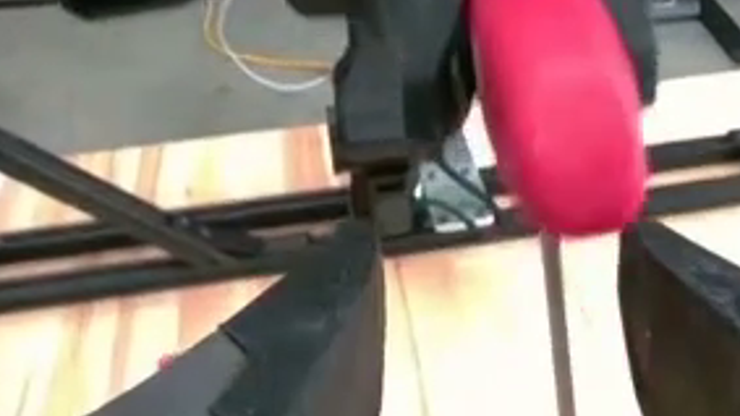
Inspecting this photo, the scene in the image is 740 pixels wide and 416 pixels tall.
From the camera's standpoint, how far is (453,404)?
597 mm

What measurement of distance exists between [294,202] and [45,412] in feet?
0.799

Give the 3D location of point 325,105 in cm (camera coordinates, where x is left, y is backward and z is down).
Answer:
(11.3, -221.6, -27.0)

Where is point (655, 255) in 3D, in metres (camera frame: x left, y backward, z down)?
(-0.031, -0.091, 0.005)

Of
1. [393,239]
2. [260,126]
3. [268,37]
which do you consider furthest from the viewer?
[268,37]

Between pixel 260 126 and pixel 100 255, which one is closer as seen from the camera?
pixel 100 255

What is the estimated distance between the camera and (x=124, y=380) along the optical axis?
63.4 centimetres

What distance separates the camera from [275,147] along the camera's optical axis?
2.671 feet

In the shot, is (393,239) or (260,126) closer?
(393,239)

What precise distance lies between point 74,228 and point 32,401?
0.156 meters

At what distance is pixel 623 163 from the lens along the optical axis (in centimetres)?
8.5

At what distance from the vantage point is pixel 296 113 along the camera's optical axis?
86.26 inches

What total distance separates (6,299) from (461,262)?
35.7 centimetres

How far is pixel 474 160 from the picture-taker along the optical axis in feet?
2.543

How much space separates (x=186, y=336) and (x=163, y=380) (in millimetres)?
609

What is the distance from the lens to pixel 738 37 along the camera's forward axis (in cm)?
228.6

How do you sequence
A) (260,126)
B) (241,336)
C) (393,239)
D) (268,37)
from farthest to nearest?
1. (268,37)
2. (260,126)
3. (393,239)
4. (241,336)

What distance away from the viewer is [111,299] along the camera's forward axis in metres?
0.692

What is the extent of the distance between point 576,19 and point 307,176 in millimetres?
692

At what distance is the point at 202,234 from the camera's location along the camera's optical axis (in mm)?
677

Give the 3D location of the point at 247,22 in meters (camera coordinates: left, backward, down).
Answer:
(0.373, -2.575, -0.572)

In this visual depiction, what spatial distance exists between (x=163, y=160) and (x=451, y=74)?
0.732 metres

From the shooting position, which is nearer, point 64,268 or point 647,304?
point 647,304
